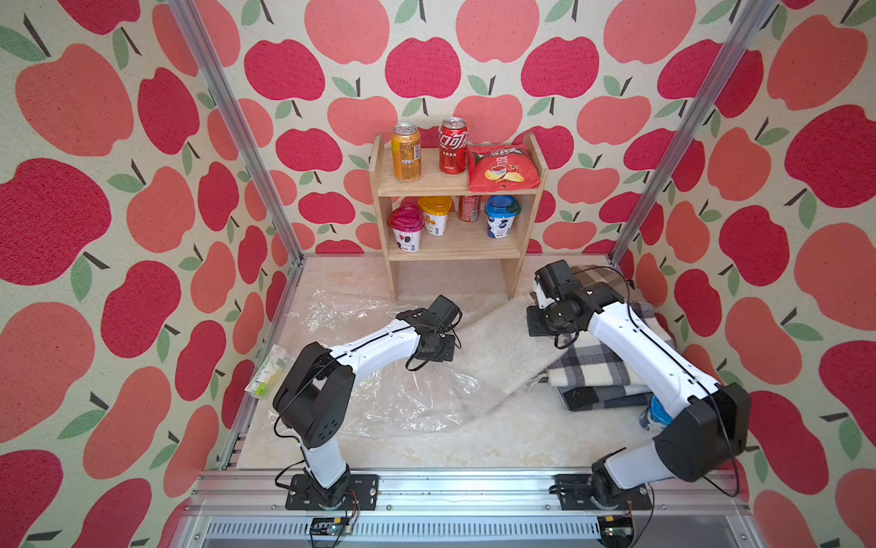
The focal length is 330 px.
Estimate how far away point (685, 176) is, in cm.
92.4
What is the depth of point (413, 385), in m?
0.853
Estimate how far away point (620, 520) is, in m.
0.737
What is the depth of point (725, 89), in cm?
80.3
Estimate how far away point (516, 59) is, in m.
0.812
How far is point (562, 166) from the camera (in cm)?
102.0
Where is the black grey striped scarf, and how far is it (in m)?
(576, 398), 0.850 m
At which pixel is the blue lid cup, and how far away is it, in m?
(501, 211), 0.921 m
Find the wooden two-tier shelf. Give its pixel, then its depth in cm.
(463, 243), 98.2 cm
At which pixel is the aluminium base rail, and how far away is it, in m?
(424, 504), 0.754 m
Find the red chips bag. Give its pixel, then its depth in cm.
(491, 168), 76.5 cm
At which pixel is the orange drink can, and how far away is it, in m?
(406, 137), 0.718 m
